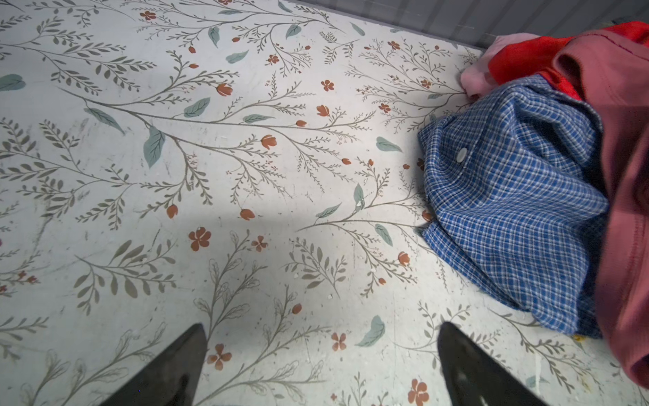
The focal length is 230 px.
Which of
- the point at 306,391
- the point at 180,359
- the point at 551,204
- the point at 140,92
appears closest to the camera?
the point at 180,359

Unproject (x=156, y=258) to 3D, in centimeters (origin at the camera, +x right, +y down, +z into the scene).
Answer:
(-12.2, 3.7, 16.8)

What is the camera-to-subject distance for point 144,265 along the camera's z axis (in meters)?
0.165

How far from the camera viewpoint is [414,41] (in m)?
0.362

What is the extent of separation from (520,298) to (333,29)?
14.05 inches

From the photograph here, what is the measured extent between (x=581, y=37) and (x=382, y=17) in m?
0.269

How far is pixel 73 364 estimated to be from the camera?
0.449ft

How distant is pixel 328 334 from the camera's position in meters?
0.175

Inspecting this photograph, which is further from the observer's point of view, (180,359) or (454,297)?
(454,297)

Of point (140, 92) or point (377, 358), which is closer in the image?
point (377, 358)

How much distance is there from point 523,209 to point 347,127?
176mm

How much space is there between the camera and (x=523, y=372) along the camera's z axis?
0.198m

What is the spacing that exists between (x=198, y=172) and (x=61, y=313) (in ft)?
0.392

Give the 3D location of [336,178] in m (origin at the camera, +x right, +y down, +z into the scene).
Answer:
(0.011, -0.023, 0.232)

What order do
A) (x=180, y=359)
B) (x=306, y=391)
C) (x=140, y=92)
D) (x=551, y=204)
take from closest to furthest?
(x=180, y=359) → (x=306, y=391) → (x=551, y=204) → (x=140, y=92)

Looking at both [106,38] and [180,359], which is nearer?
[180,359]

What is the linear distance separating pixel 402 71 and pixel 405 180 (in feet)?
0.547

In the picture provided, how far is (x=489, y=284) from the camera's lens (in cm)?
21.8

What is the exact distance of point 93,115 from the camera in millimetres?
199

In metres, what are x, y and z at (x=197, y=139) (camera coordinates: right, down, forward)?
(-0.117, -0.055, 0.213)

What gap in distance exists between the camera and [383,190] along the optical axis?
0.240 m

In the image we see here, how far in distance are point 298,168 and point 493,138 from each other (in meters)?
0.168

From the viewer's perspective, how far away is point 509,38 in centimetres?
37.3
